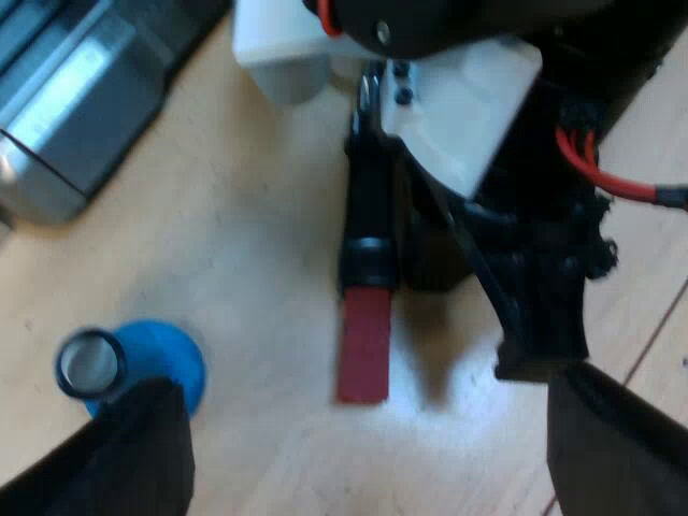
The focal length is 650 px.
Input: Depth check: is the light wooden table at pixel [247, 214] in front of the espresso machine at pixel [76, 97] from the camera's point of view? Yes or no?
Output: no
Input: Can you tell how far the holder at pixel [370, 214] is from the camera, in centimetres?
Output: 28.0cm
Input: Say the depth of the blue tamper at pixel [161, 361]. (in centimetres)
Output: 25.9cm
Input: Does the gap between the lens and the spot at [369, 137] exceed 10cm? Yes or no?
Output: yes
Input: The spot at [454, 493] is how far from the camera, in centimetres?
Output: 27.8cm
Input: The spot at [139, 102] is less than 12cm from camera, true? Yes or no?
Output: no
